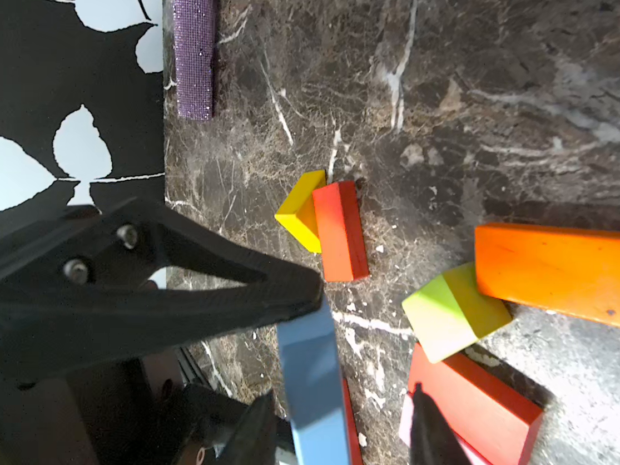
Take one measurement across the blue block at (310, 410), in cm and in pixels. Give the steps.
Actual size ≈ 1.5 cm
Opposite edges: (290, 414), (344, 406)
Size in the image = √((344 - 290)² + (414 - 406)²) = 55 px
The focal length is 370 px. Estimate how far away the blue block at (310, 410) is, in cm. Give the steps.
Depth = focal length × actual size / size in the image = 370 × 1.5 / 55 = 10.1 cm
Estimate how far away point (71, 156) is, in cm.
56.3
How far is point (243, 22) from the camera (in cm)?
35.4
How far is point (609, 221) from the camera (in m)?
0.140
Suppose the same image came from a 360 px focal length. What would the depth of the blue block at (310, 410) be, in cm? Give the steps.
Depth = focal length × actual size / size in the image = 360 × 1.5 / 55 = 9.8 cm
